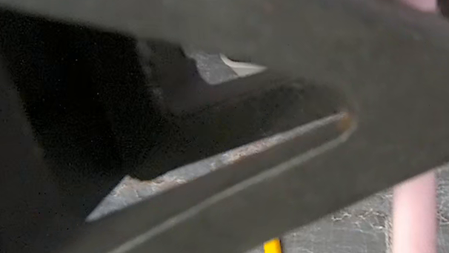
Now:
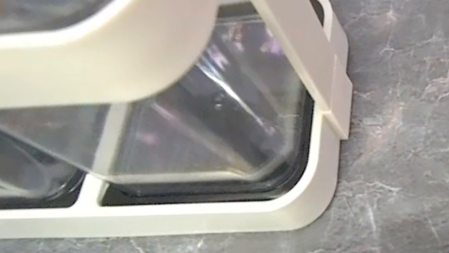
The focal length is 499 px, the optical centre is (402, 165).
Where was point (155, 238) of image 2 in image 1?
out of view
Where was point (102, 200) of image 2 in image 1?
out of view
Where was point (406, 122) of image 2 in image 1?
out of view
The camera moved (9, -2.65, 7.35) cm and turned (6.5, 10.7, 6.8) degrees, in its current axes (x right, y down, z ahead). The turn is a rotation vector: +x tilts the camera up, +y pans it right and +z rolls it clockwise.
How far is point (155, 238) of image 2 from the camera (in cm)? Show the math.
Same point in image 1: out of view, so can't triangulate
Depth by eye ~ 17.5 cm
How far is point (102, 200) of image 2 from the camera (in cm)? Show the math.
Same point in image 1: out of view, so can't triangulate
Depth by eye ~ 16.5 cm
